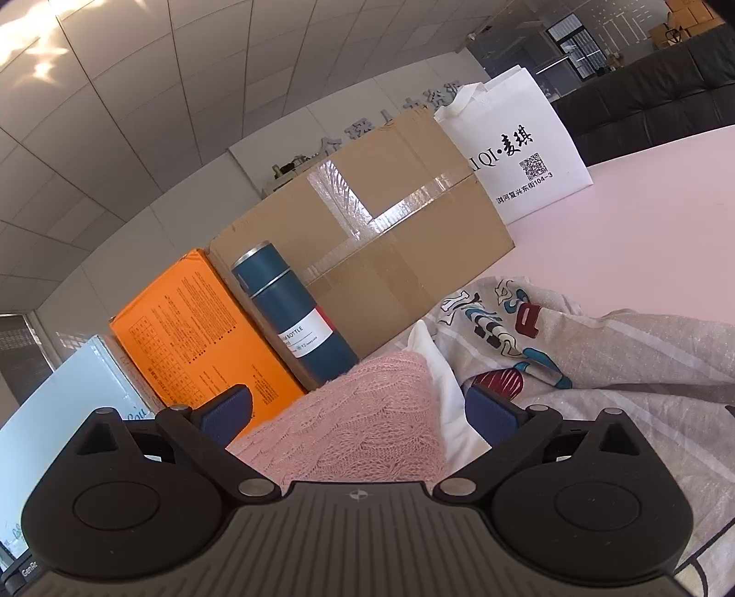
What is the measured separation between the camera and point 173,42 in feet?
4.87

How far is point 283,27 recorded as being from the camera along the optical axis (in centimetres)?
205.4

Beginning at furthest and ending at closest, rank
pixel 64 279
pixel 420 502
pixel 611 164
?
pixel 64 279
pixel 611 164
pixel 420 502

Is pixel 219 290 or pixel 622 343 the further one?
pixel 219 290

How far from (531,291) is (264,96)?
3.71 metres

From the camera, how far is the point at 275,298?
40.6 centimetres

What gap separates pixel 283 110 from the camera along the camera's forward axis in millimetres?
3623

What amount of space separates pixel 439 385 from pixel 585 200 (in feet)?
1.53

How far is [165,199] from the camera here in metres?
3.51

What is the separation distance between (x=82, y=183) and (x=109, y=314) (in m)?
1.76

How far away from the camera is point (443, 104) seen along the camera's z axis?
4.38 metres

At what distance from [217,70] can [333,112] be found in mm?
2137

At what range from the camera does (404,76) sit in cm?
420.1

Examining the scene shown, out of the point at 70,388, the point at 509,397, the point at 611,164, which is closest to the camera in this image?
the point at 509,397

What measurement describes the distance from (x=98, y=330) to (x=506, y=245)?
14.098 ft

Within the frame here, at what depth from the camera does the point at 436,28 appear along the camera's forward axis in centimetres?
330.1

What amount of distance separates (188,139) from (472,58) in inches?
188.38

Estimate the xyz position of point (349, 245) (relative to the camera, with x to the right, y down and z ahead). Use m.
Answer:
(-0.009, -0.087, 0.485)

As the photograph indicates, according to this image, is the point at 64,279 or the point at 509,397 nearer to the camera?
the point at 509,397

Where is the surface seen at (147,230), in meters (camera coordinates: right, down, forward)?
(-2.460, -0.897, 3.447)

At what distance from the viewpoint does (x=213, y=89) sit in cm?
233.2

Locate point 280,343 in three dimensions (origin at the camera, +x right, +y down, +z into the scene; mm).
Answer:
(-108, 53, 488)
